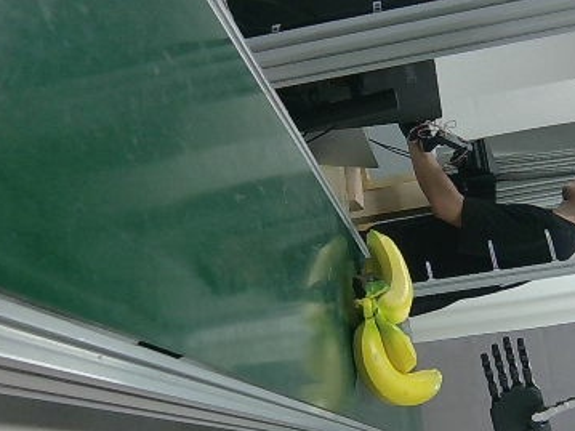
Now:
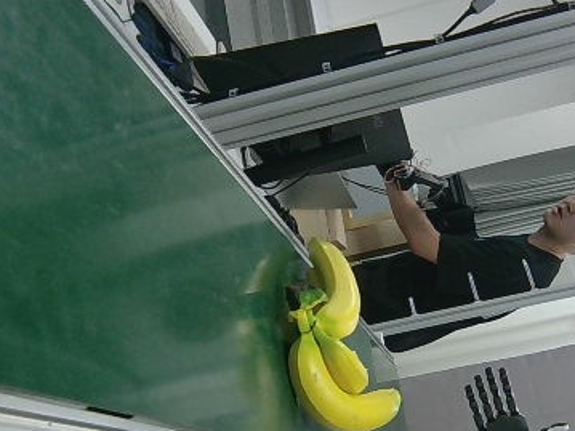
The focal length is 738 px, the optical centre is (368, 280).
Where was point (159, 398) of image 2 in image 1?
[198, 342]
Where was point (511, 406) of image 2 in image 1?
[527, 377]
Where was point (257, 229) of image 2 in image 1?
[296, 174]
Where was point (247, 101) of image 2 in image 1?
[290, 38]
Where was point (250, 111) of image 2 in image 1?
[293, 49]
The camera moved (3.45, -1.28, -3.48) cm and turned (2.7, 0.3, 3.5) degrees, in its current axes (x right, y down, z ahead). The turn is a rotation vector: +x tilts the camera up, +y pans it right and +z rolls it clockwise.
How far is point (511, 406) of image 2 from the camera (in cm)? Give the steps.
Same point in image 1: (527, 377)
Lens distortion: small
Without the rotation = (527, 377) rotated by (-2.7, -0.3, -3.5) degrees = (531, 403)
Disparity in x = 531 - 511 = 20 px
Pixels from centre = 531 - 368 = 163 px
Depth = (focal length × move right - pixels from centre × move ahead) / disparity = (738 × 3.45 - 163 × (-3.48)) / 20 = (2546.1 - (-567.24)) / 20 = 3113.34 / 20 = 155.7 cm
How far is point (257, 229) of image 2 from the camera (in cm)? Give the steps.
Same point in image 1: (296, 174)
Lens distortion: small
Without the rotation = (296, 174) rotated by (-2.7, -0.3, -3.5) degrees = (287, 214)
Disparity in x = 287 - 257 = 30 px
Pixels from centre = 287 - 368 = -81 px
Depth = (focal length × move right - pixels from centre × move ahead) / disparity = (738 × 3.45 - (-81) × (-3.48)) / 30 = (2546.1 - 281.88) / 30 = 2264.22 / 30 = 75.5 cm
